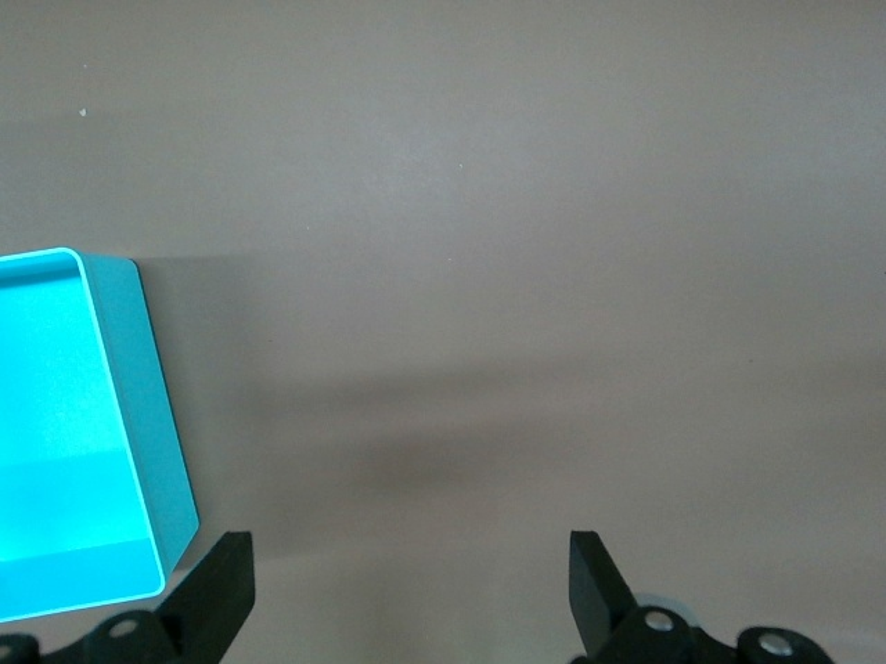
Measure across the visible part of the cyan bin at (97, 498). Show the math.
Physical size ≈ 33.5 cm
Edge pixels: (98, 256), (98, 605)
Size in the image = 605 - 256 = 349 px
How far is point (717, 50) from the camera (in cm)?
52.9
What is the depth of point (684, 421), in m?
0.598
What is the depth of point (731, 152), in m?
0.547
